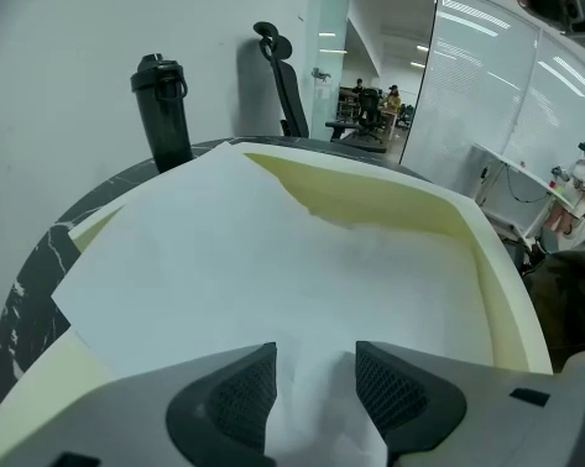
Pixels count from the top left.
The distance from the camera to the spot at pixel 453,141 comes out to 140.0 cm.
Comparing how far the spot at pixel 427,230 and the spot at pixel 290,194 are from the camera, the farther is the spot at pixel 290,194.
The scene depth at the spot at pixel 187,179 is 18.5 cm.
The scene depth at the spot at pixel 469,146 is 133.0 cm.
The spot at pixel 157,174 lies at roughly 34.6 cm from the camera.
